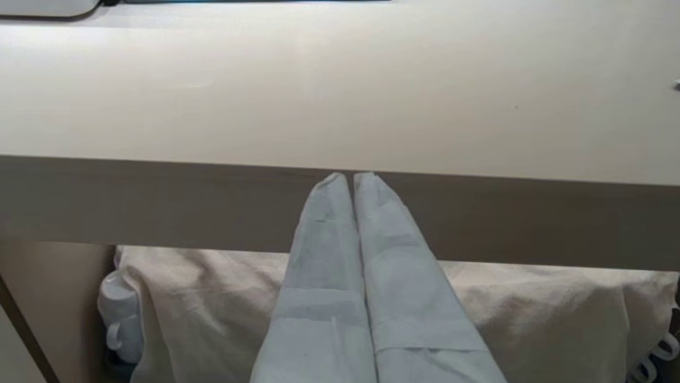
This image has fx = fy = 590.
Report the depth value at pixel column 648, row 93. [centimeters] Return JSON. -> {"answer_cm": 54.2}
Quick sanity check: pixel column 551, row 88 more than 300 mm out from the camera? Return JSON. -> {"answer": true}
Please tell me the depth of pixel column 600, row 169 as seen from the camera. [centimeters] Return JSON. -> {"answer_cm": 45.6}
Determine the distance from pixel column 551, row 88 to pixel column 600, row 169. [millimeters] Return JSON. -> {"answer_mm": 113}
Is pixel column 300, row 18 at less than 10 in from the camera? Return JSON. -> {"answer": false}
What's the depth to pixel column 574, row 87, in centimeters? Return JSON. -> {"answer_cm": 54.2}
